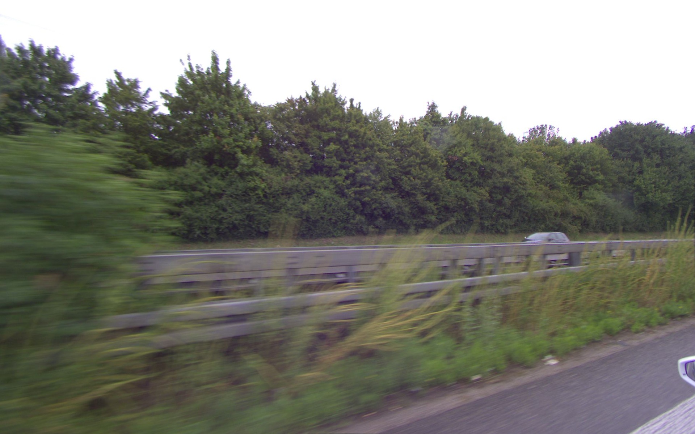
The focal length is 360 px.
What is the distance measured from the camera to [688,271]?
675cm

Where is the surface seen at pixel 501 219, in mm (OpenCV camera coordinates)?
(17195, -25, 40507)

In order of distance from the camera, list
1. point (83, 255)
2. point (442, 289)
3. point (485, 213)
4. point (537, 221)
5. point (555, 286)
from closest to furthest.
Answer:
1. point (83, 255)
2. point (442, 289)
3. point (555, 286)
4. point (485, 213)
5. point (537, 221)

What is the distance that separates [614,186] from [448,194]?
123ft

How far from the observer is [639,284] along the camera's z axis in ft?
20.8

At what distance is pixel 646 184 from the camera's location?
186 ft

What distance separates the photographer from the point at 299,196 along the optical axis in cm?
2817

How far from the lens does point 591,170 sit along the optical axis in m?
52.7

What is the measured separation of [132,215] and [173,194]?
554mm

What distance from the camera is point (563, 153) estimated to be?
55012 millimetres

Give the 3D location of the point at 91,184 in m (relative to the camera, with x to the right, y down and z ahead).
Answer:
(-2.07, -0.27, 2.85)

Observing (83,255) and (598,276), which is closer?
(83,255)

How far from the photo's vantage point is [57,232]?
2678 mm

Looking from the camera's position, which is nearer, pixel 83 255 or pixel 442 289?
pixel 83 255

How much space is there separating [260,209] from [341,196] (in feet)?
23.0

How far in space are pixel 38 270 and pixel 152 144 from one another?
2494 centimetres

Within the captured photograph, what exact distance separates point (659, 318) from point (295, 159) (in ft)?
83.1

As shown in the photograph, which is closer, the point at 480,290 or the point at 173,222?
the point at 173,222

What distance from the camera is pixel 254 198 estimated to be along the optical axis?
2638 centimetres

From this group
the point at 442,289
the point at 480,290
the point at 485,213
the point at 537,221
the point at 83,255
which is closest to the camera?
the point at 83,255

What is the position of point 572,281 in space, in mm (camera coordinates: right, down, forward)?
(3293, 877, 5287)

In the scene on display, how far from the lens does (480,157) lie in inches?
1589

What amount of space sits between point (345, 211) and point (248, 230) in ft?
27.3
